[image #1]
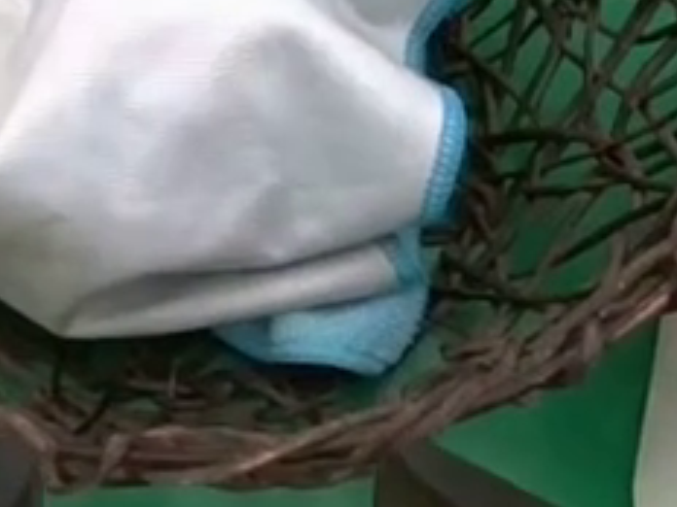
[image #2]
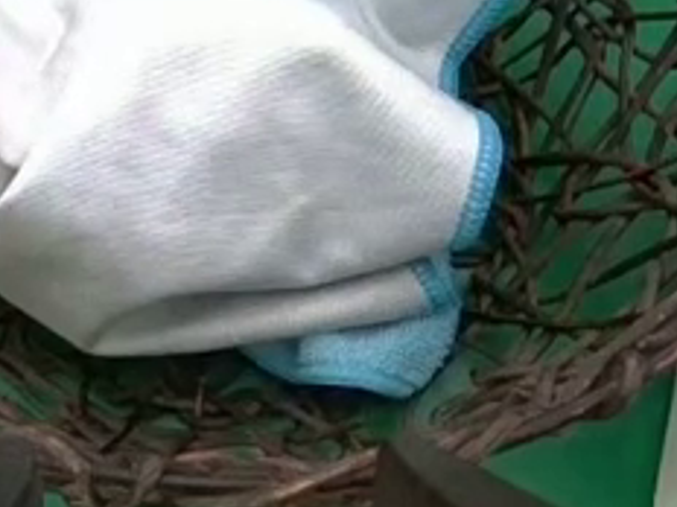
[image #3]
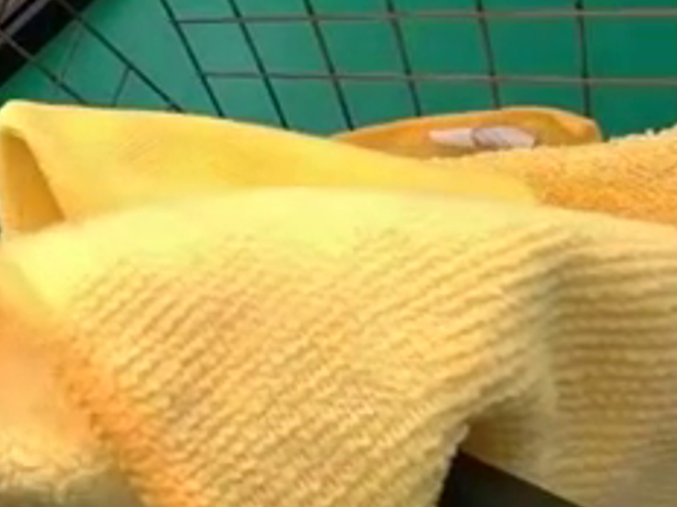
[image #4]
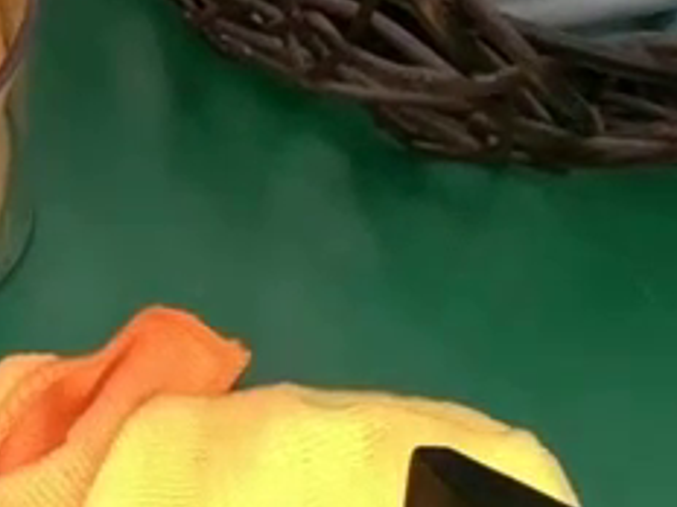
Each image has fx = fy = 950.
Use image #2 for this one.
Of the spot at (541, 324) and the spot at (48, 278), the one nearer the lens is the spot at (48, 278).
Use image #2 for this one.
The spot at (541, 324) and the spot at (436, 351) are 0.032 meters apart.
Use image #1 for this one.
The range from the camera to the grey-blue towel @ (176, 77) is 0.245 meters.
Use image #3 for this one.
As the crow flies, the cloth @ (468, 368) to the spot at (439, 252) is 0.013 meters.
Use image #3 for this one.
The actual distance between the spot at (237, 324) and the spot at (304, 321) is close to 0.007 meters.
